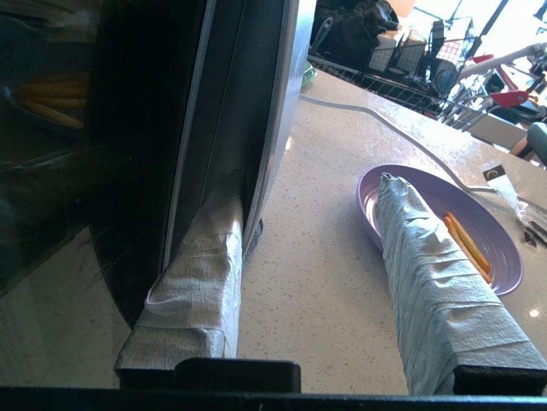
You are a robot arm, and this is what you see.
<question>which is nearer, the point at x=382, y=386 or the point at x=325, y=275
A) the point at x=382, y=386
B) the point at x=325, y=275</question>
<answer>A</answer>
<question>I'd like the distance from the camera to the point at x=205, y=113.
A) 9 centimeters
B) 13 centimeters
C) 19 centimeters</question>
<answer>B</answer>
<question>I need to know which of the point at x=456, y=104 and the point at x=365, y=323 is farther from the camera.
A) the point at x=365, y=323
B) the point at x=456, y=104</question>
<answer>B</answer>
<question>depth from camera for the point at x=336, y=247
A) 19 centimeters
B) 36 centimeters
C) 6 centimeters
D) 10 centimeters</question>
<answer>B</answer>
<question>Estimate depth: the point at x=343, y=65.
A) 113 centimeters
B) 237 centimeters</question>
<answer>A</answer>
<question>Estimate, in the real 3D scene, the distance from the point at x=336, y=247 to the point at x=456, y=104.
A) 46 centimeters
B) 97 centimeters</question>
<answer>B</answer>
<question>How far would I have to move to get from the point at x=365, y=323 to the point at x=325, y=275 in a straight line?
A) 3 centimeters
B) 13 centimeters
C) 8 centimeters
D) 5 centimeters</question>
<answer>D</answer>
